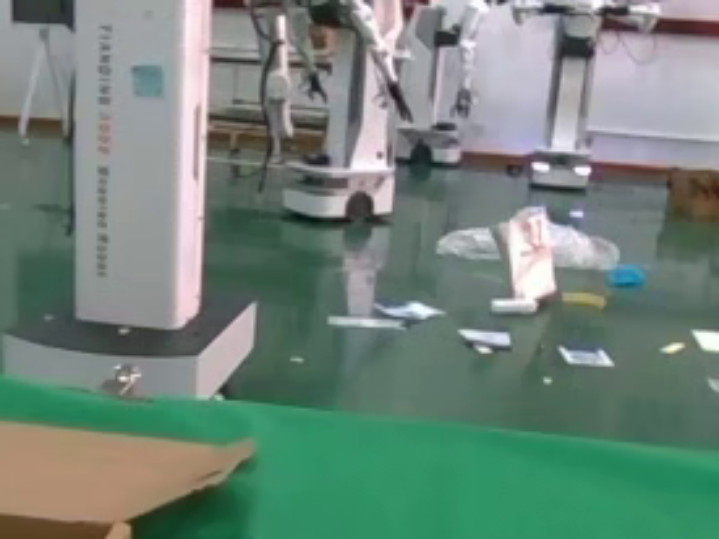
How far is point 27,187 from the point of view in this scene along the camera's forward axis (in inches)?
240.85

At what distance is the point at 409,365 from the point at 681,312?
160.1 centimetres

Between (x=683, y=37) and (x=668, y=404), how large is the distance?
4200mm

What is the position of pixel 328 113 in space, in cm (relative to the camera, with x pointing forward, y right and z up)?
(585.0, -18.3, 85.0)

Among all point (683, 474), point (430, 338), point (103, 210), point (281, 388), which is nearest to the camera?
point (683, 474)

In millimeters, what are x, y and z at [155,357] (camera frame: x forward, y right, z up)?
(2452, -494, -213)

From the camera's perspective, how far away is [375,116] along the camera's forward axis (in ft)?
19.308

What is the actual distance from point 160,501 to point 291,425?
0.252 meters

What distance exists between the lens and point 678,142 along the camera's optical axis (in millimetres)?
7135

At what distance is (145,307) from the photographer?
266.7cm

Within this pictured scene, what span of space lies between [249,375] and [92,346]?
943mm

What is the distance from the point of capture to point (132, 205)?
102.77 inches

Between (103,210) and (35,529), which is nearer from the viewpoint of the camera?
(35,529)

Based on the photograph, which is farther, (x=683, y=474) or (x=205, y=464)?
(x=683, y=474)

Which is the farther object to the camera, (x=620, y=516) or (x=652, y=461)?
(x=652, y=461)

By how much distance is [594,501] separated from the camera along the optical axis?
674mm

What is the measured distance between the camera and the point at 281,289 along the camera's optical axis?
4468mm

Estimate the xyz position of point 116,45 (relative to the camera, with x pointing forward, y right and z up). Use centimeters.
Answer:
(253.7, -59.3, 53.8)

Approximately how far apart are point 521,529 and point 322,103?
5600 millimetres

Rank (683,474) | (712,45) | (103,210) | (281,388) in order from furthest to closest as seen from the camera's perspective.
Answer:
(712,45), (281,388), (103,210), (683,474)

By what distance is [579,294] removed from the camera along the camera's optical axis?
482.7 cm

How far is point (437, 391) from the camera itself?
3.397 metres

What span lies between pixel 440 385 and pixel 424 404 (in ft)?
0.636
